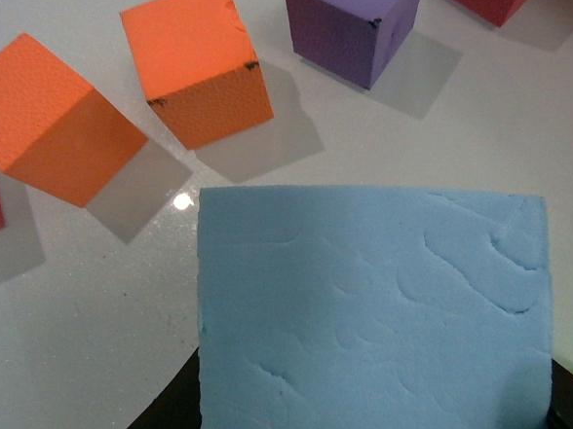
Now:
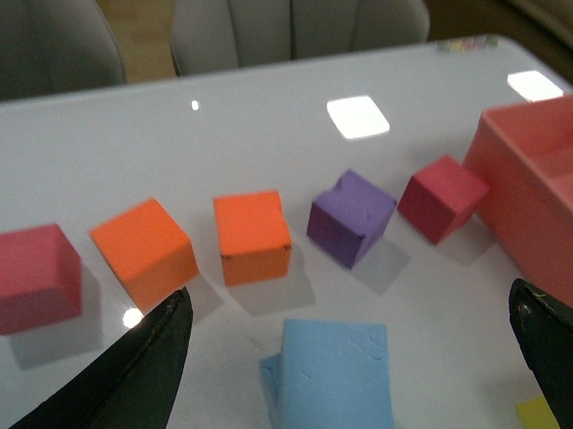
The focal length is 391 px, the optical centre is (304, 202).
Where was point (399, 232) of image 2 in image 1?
[437, 19]
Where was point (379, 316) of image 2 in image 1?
[421, 150]
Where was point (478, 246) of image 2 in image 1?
[571, 14]
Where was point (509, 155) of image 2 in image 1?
out of view
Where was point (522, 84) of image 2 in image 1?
out of view
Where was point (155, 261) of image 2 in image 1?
[45, 131]
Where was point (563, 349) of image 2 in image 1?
on the gripper
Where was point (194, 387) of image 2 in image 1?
[171, 293]
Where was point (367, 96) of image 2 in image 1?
out of view
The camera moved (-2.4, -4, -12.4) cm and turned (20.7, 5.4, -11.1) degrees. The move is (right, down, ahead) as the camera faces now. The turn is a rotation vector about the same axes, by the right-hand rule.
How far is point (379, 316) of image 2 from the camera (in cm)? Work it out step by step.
Match in image 1: (421, 150)
Lens distortion: small
Corrected for the turn = (421, 150) rotated by (-20.7, -5.4, 11.1) degrees = (378, 312)
Shift in y = 312 - 316 = -4 px, too small to triangulate
Depth ≈ 36.2 cm
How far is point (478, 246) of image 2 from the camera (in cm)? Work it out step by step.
Match in image 1: (571, 14)
Lens distortion: small
Corrected for the turn = (571, 14) rotated by (-20.7, -5.4, 11.1) degrees = (517, 216)
Shift in x = 517 - 478 = 39 px
Pixels from centre = 517 - 304 = 213 px
Depth = (focal length · move right - pixels from centre · move ahead) / shift = (391 · (-2.4) - 213 · (-12.4)) / 39 = (-938.4 - (-2641.2)) / 39 = 1702.8 / 39 = 43.7 cm
